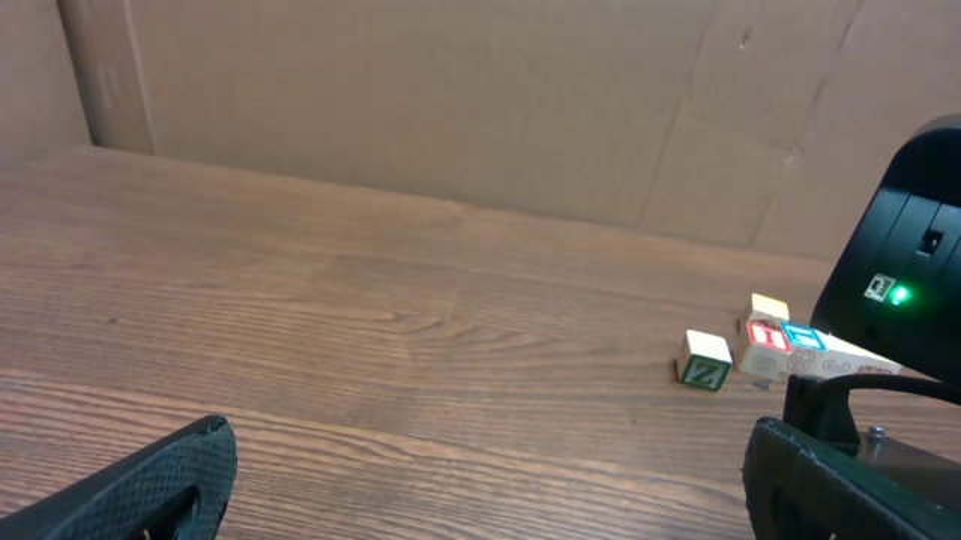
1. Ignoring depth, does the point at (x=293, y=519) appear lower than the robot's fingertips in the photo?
Yes.
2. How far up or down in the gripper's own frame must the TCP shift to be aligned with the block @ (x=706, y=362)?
You'd move 5.8in down.
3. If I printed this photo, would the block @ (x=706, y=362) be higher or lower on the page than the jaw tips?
In the photo, the block @ (x=706, y=362) appears higher than the jaw tips.
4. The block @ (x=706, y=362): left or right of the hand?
Pretty sure it's right.
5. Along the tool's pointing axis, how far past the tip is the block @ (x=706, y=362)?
Roughly 8.9in.
